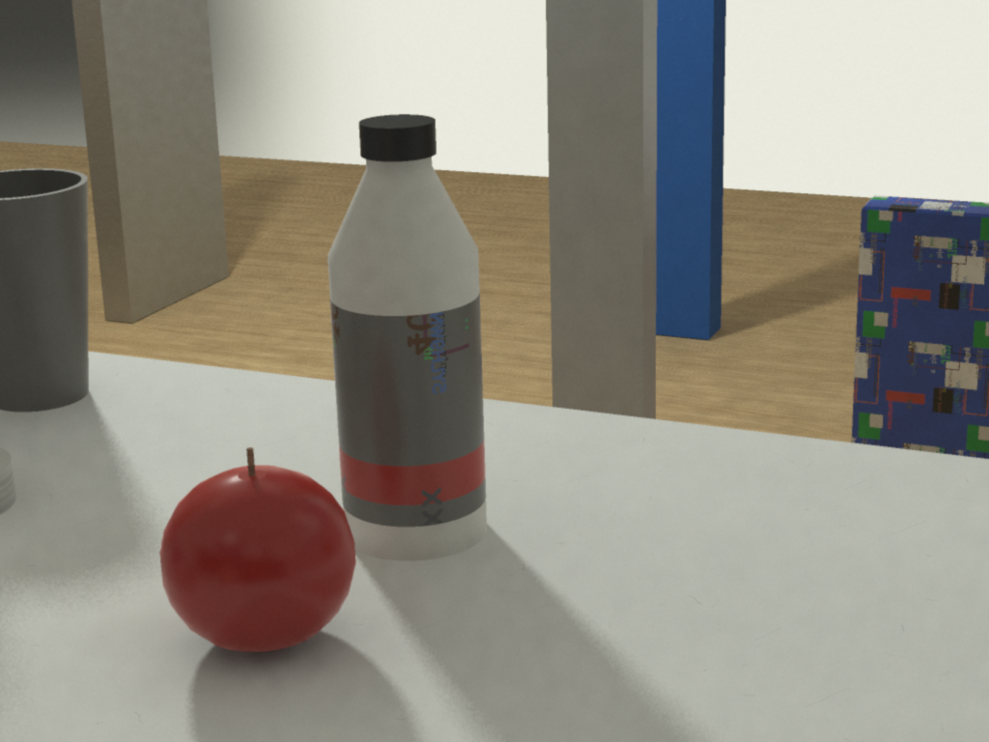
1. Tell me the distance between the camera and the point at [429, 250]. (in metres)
0.659
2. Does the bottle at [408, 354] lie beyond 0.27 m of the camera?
Yep
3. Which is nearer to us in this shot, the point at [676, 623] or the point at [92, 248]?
point at [676, 623]
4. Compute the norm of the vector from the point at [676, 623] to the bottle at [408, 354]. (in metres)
0.146
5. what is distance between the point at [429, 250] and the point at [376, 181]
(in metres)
0.034
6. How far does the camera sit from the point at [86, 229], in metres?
0.873
